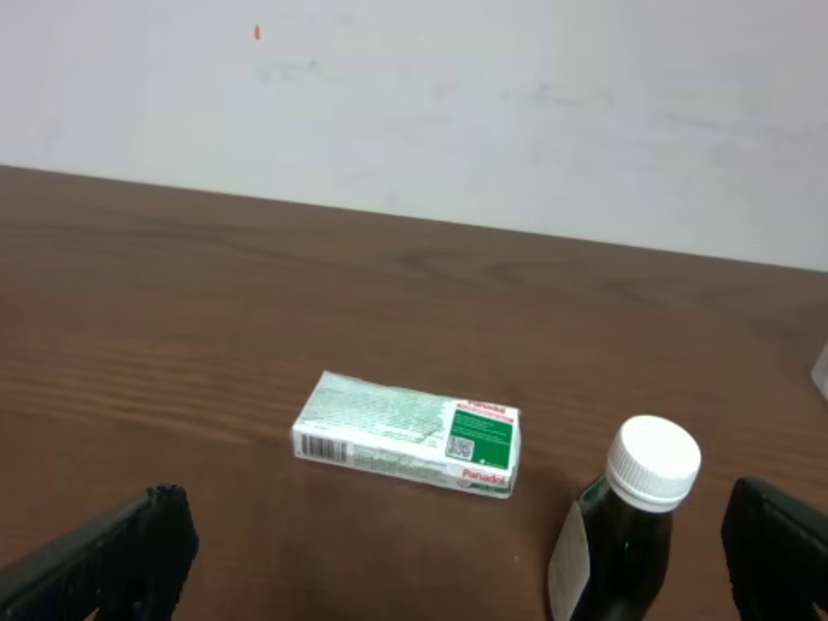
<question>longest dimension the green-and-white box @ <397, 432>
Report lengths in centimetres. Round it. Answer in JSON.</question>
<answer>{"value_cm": 12}</answer>
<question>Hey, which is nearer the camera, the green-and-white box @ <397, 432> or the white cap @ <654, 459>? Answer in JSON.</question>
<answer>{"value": "white cap"}</answer>
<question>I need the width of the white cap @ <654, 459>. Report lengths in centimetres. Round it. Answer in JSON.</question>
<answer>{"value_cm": 3}</answer>
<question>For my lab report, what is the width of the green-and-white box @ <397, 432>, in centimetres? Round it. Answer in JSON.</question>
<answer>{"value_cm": 5}</answer>
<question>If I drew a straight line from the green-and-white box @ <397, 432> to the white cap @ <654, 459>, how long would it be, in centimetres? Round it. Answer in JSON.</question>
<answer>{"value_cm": 15}</answer>
